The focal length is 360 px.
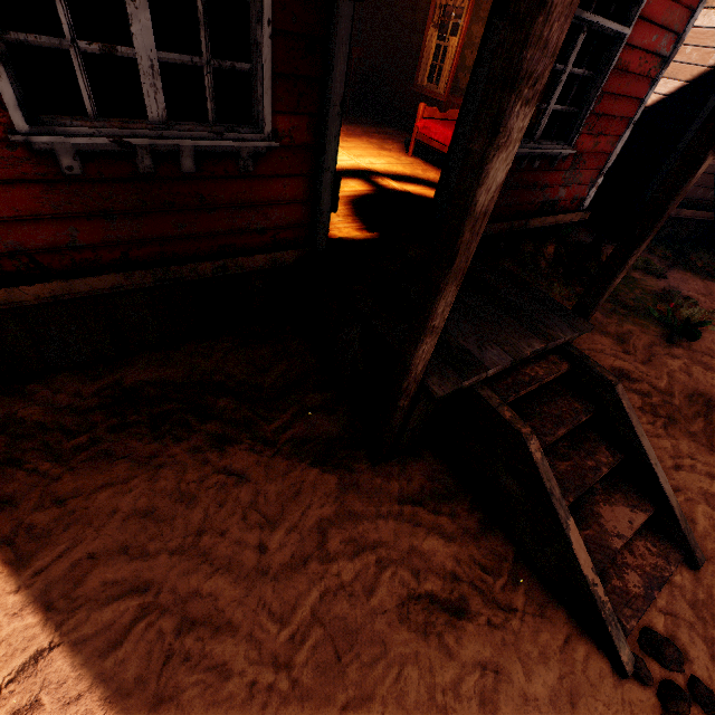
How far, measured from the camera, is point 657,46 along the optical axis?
13.8 feet

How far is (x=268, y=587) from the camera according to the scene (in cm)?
215

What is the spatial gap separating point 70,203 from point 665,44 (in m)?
6.44

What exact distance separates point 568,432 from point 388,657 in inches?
82.9

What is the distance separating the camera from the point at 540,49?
114 cm

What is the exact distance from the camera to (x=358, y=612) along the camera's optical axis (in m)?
2.14

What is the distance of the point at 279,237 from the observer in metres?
3.18

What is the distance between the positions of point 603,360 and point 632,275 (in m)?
2.95

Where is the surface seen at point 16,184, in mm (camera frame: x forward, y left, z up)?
(2055, 1962, 992)

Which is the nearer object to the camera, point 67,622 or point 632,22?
point 67,622

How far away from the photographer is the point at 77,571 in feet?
6.81

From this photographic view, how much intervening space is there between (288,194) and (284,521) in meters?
2.52

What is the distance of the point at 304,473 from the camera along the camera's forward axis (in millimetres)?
2730

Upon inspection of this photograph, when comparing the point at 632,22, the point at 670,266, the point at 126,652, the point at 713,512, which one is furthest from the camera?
the point at 670,266

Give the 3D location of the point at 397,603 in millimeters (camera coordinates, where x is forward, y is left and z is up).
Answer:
(2213, -245, -1525)

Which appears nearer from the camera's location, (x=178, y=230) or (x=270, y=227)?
(x=178, y=230)

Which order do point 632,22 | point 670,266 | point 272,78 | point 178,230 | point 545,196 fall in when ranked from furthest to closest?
1. point 670,266
2. point 545,196
3. point 632,22
4. point 178,230
5. point 272,78

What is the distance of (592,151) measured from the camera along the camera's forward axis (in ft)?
16.0

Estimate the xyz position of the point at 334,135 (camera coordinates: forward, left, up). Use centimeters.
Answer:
(273, 17, 169)

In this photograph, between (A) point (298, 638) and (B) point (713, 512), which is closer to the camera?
(A) point (298, 638)

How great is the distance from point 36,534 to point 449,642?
256 cm

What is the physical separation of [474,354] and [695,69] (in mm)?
7073

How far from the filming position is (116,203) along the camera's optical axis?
7.75ft
